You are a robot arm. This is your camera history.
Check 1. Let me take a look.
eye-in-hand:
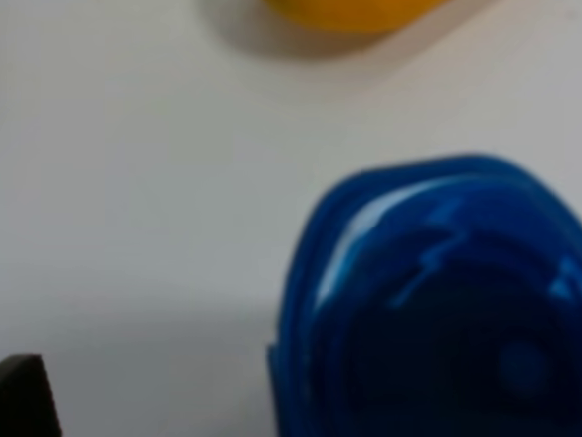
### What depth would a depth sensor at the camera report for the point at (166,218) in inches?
about 6.6 inches

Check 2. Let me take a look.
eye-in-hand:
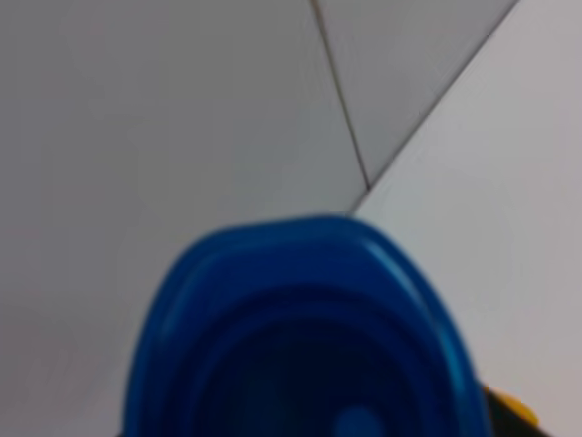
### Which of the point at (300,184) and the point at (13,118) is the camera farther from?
the point at (300,184)

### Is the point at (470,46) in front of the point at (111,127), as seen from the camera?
no

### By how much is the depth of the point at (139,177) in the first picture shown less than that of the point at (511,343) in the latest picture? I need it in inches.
8.8 inches

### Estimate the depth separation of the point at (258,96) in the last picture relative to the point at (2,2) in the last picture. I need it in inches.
about 5.7 inches

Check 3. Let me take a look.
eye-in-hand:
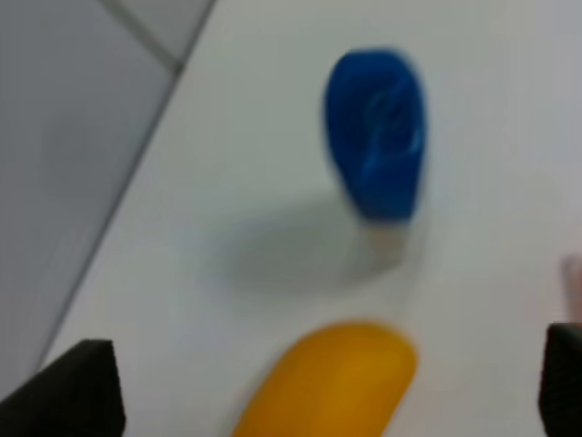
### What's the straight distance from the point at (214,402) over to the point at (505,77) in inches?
about 8.7 inches

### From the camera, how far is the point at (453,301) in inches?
about 11.1 inches

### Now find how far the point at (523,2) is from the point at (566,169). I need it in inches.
about 3.7 inches

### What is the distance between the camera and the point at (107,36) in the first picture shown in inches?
about 7.1 inches

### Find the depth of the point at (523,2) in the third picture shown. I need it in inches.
about 12.4 inches

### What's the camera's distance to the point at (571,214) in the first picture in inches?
about 6.6 inches

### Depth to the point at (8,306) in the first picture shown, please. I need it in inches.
about 6.4 inches

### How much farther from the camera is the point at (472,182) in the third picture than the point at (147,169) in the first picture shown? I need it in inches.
5.0 inches

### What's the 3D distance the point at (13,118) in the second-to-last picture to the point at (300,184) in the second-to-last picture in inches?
about 9.9 inches

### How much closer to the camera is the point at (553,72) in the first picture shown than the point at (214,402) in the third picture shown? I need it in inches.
4.9 inches

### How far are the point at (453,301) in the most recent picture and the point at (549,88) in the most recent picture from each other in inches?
about 4.7 inches

